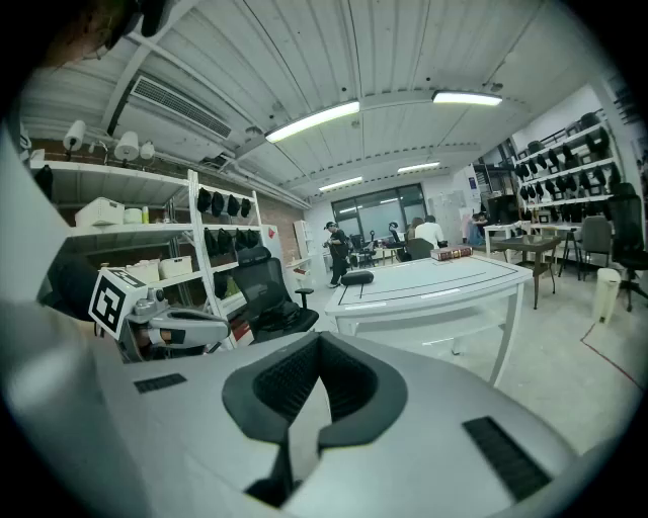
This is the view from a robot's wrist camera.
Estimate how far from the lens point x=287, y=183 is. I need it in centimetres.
400.5 cm

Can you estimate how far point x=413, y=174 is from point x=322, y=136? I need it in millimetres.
4097 mm

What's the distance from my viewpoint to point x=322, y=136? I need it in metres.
2.347 m

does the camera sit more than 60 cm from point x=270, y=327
yes

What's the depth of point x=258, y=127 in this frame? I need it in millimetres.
1442 mm

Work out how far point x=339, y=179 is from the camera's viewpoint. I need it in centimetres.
451.1 cm

